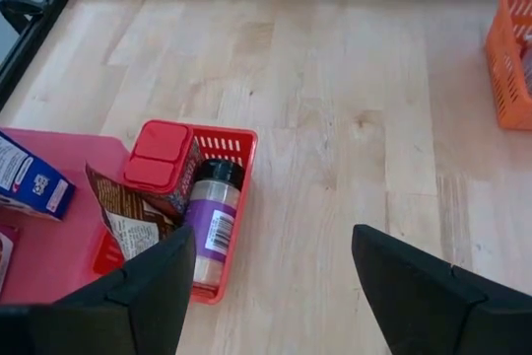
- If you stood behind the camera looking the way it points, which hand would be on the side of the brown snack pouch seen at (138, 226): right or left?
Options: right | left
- left
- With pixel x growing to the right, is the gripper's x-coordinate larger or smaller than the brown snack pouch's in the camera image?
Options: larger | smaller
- larger
